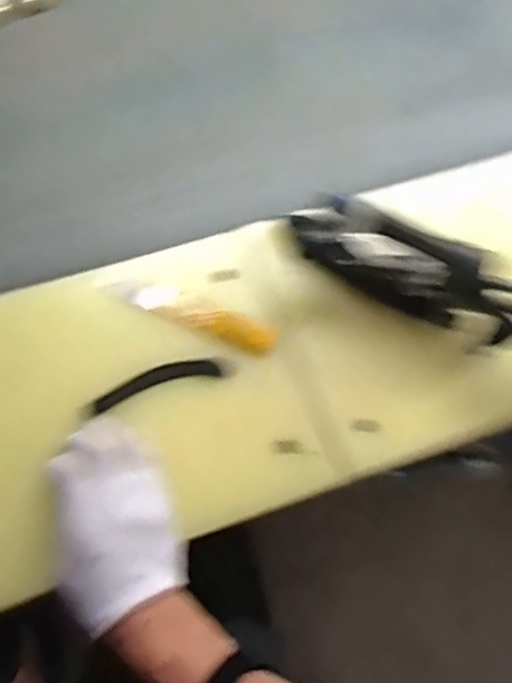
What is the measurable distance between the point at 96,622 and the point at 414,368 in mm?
344

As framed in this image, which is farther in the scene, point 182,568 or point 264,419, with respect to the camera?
point 264,419

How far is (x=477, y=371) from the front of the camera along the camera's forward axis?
633mm

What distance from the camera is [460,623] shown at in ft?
4.47

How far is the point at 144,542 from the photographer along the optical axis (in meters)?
0.54

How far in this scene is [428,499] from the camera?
139.3 cm

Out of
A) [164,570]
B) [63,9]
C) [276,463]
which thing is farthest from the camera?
[63,9]

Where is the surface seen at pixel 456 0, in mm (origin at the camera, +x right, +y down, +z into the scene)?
(312, -528, 976)

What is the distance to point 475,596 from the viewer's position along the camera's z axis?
136.8 cm

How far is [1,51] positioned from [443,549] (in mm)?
1193

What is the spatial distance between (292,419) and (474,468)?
0.86 metres

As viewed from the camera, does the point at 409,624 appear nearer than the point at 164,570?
No

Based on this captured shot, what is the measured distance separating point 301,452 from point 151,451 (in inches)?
5.25

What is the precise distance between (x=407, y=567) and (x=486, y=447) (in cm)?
27.8

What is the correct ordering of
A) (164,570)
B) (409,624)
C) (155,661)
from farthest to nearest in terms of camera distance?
(409,624)
(164,570)
(155,661)

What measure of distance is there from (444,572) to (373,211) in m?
0.98

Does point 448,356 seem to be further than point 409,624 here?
No

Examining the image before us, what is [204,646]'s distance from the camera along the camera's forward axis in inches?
19.73

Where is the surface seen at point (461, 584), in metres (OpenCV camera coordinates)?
(0.377, 0.439, 1.381)

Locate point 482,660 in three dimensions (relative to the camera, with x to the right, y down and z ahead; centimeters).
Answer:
(39.4, 54.9, 133.8)

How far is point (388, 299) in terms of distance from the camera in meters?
0.66

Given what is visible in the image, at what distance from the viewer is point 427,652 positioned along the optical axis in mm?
1371

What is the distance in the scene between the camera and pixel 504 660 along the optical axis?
132.8 cm
